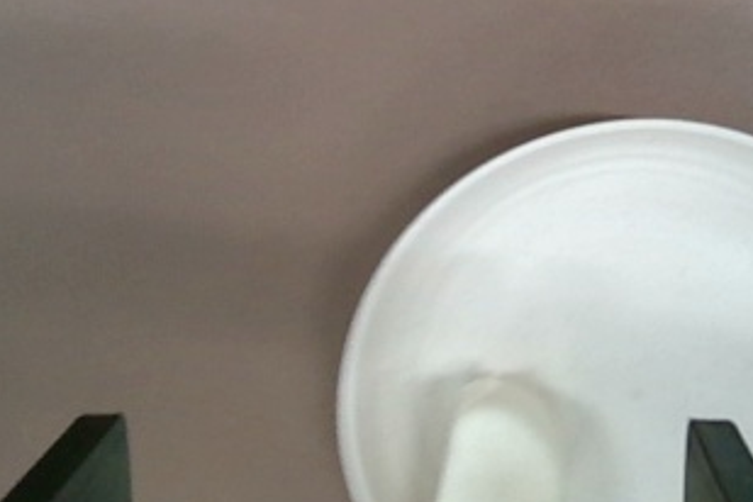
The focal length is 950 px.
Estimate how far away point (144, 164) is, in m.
0.33
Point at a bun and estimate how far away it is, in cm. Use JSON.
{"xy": [493, 481], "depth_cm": 30.7}
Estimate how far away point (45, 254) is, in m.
0.34
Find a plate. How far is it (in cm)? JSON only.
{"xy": [749, 303], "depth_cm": 32.1}
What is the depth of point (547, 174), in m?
0.31
